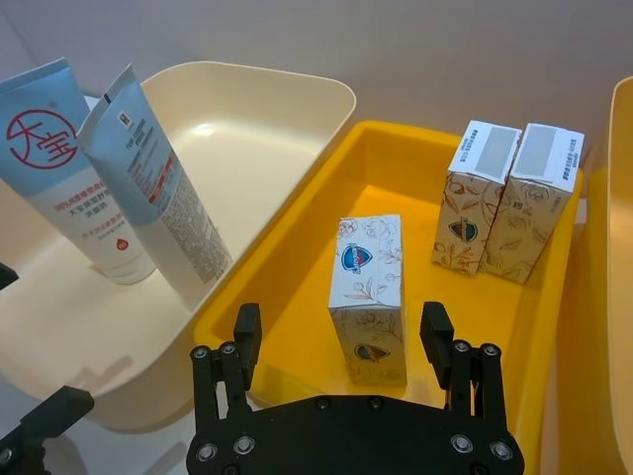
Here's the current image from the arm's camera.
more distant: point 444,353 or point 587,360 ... Point 587,360
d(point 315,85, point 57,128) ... 0.24 m
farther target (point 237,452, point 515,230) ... Point 515,230
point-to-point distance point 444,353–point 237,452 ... 0.08 m
